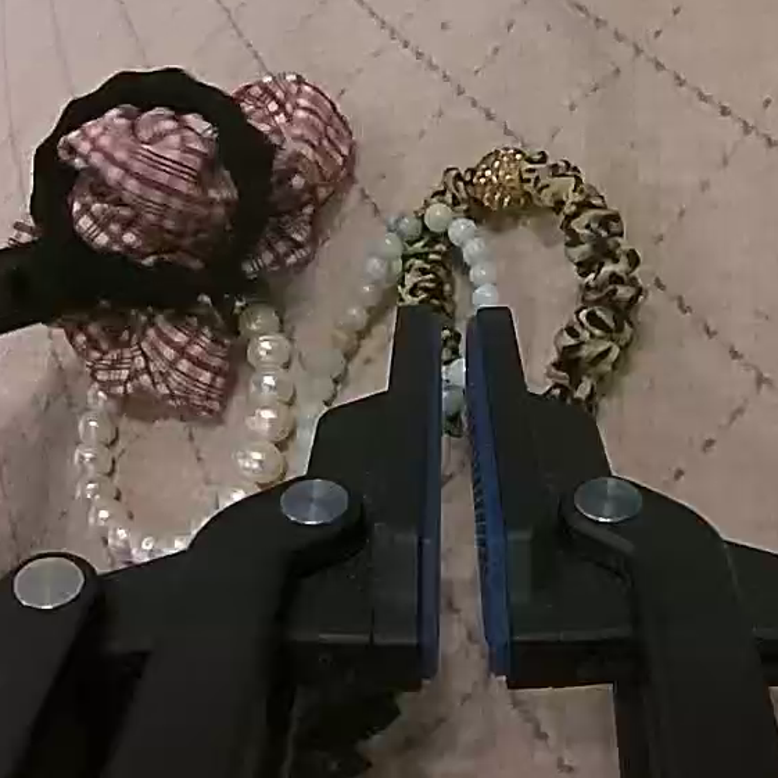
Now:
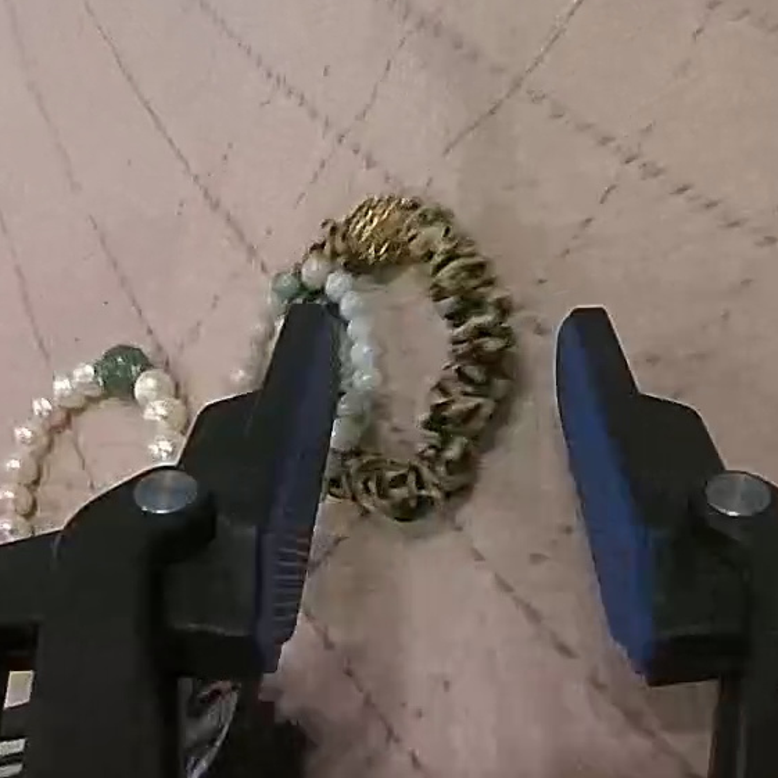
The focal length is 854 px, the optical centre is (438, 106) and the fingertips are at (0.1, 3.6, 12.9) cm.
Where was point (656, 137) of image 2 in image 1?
[775, 110]
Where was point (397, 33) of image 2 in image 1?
out of view
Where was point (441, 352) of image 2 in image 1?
[564, 298]
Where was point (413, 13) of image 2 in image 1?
out of view
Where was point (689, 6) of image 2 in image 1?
out of view
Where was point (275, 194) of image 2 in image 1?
[389, 141]
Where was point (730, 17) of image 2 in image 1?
out of view
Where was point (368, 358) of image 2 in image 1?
[490, 302]
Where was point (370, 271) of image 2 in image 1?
[492, 219]
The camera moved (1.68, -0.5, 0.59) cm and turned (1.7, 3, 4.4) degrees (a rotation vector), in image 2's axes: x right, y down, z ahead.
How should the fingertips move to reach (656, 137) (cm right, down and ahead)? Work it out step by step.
In image 1: (775, 110)
Lens distortion: too large to triangulate
Depth ≈ 15.3 cm
Right of the camera = (x − centre x) × depth ÷ focal length = (656 − 438) × 15.3 ÷ 854 = 3.9 cm
Down from the camera = (y − centre y) × depth ÷ focal length = (137 − 106) × 15.3 ÷ 854 = 0.6 cm
Offset = (right, down, depth) − fingertips = (3.9, 0.6, 15.3) − (0.1, 3.6, 12.9) = (3.8, -3.0, 2.4) cm
Would closing now pinch that exact spot? no
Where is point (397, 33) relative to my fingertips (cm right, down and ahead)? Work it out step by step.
In image 1: out of view, so can't triangulate
Depth ≈ 20.9 cm
Right of the camera = (x − centre x) × depth ÷ focal length = (397 − 438) × 20.9 ÷ 854 = -1.0 cm
Down from the camera = (y − centre y) × depth ÷ focal length = (33 − 106) × 20.9 ÷ 854 = -1.8 cm
Offset = (right, down, depth) − fingertips = (-1.0, -1.8, 20.9) − (0.1, 3.6, 12.9) = (-1.1, -5.4, 8.0) cm
Would closing now pinch that exact spot? no
